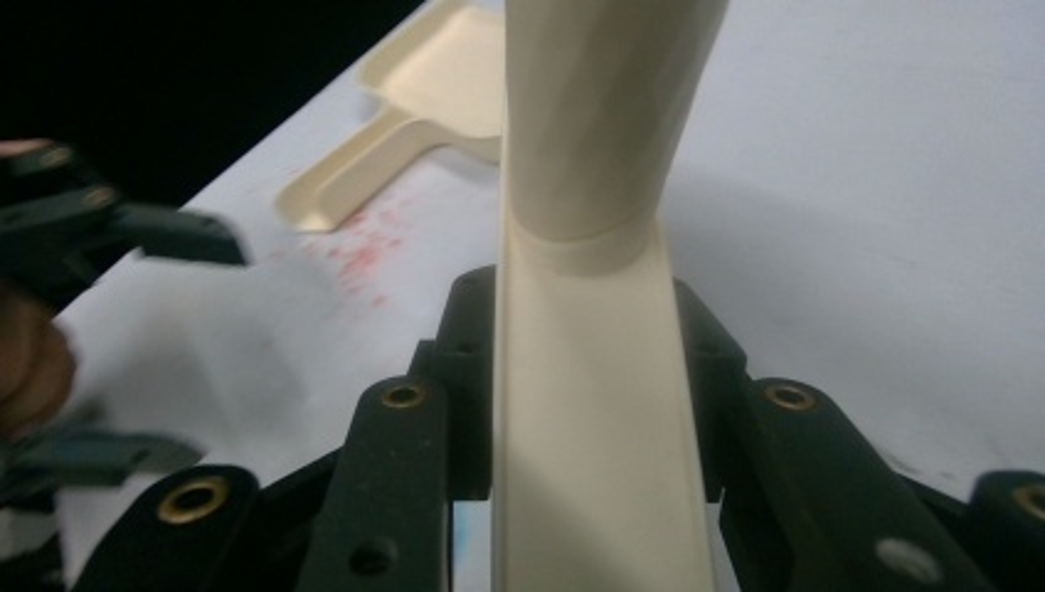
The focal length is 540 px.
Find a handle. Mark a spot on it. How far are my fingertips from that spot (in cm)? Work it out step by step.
Where the fingertips would meet: pixel (563, 337), depth ≈ 11.2 cm
Handle: pixel (358, 168), depth ≈ 26.1 cm
Forward = object depth - fingertip depth = 26.1 - 11.2 = 14.9 cm
Right of the fingertips ≈ -8.8 cm
Down from the fingertips ≈ -7.1 cm
Straight-line distance = √(forward² + right² + down²) = √(14.9² + (-8.8)² + (-7.1)²) = 18.7 cm
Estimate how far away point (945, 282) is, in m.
0.14
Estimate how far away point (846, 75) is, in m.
0.20
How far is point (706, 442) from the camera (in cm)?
7.9
